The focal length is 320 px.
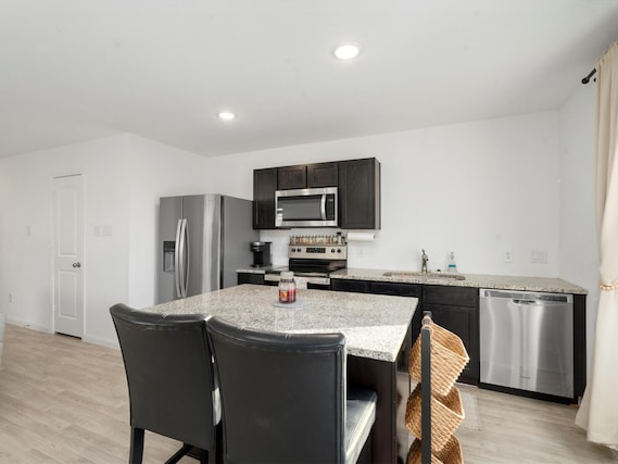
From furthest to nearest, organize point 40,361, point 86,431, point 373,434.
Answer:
1. point 40,361
2. point 86,431
3. point 373,434

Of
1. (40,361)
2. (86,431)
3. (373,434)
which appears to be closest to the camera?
(373,434)

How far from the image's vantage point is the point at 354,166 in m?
3.60

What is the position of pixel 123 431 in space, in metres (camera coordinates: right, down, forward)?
(-1.25, 1.35, 2.11)

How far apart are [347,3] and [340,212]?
7.37 feet

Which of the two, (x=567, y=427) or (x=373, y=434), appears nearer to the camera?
(x=373, y=434)

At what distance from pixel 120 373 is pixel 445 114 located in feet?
13.4

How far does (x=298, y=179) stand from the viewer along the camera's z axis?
389 centimetres

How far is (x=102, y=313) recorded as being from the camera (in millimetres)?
3772

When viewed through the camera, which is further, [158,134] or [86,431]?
[158,134]

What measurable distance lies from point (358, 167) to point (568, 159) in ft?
6.25

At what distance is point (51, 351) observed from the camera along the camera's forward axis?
11.8ft

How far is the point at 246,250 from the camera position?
13.3 ft

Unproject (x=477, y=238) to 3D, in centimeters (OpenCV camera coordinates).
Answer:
(179, 7, 338)

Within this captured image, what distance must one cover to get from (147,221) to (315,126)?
232 centimetres

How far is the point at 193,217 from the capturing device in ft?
12.0

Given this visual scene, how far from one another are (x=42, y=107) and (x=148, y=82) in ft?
4.40

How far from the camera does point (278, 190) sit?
3988 millimetres

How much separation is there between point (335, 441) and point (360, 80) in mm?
2382

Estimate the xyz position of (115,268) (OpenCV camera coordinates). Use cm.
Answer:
(-228, 43, 369)

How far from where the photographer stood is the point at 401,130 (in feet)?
12.1

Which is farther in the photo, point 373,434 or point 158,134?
point 158,134

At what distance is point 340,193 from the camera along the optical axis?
368cm
